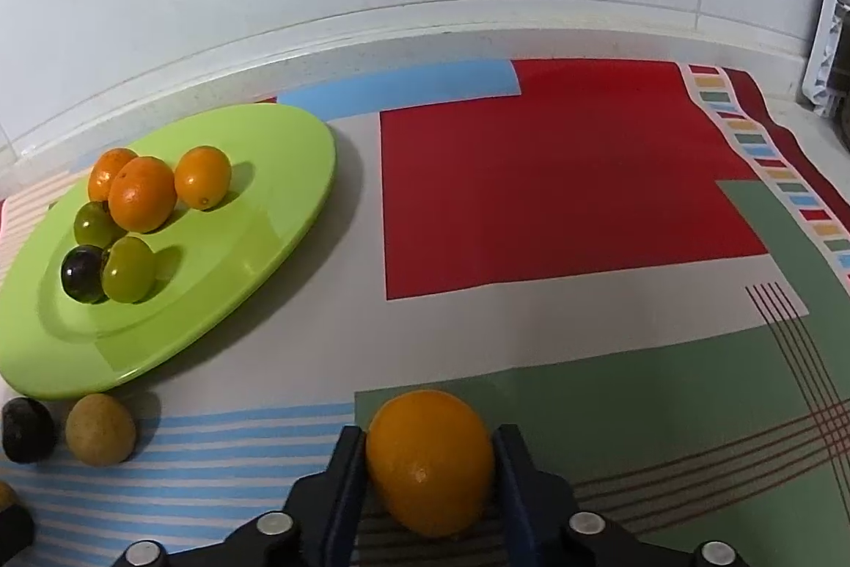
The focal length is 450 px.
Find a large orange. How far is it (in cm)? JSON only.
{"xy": [428, 446], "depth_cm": 10.0}
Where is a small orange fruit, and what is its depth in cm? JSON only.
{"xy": [143, 197], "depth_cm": 18.8}
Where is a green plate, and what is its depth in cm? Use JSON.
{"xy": [57, 346], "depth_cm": 15.4}
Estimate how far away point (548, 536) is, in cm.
7.5
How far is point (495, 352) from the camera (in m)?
0.149
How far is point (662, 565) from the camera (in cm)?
6.7
